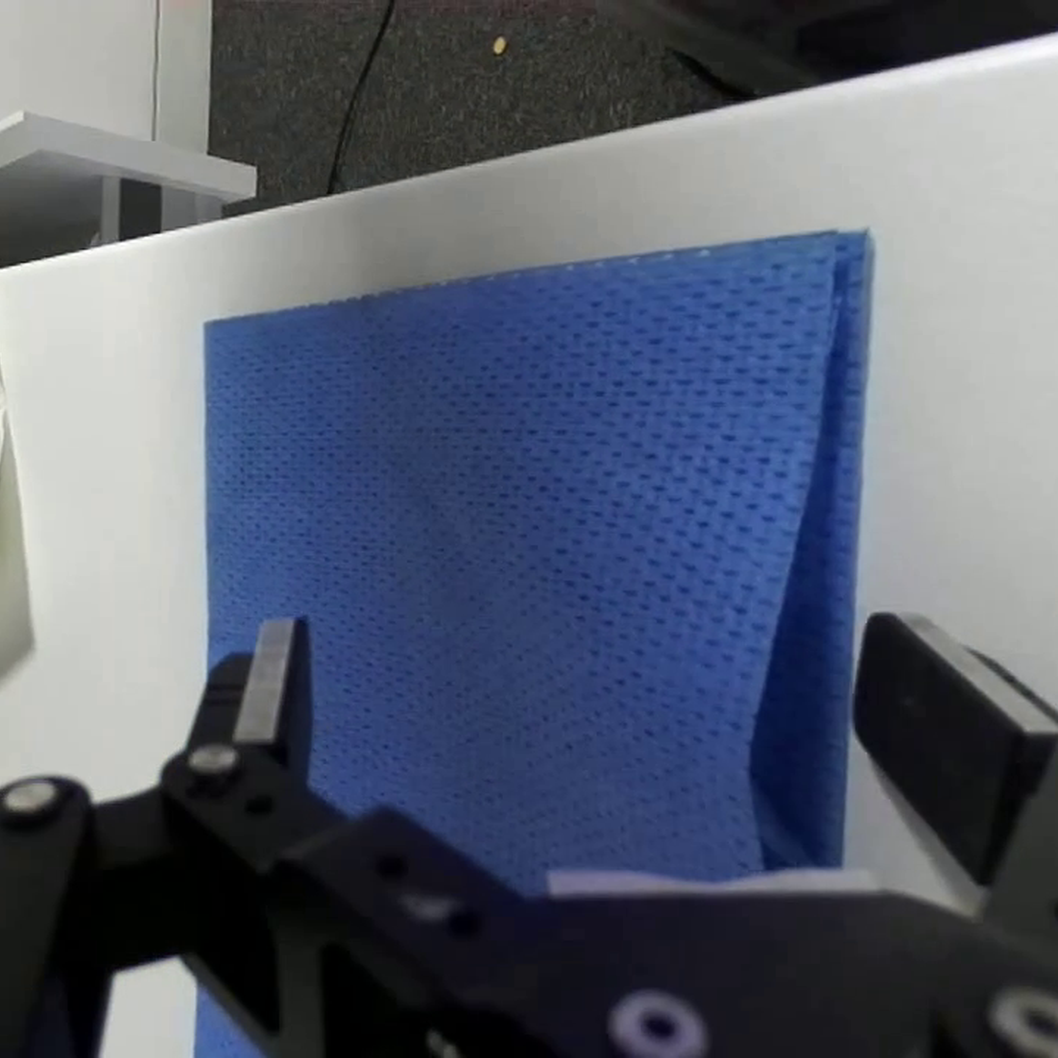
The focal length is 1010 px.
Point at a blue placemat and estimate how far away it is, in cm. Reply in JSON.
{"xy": [537, 453], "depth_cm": 20.6}
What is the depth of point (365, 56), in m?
1.625
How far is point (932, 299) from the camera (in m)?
0.154
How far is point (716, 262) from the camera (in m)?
0.177
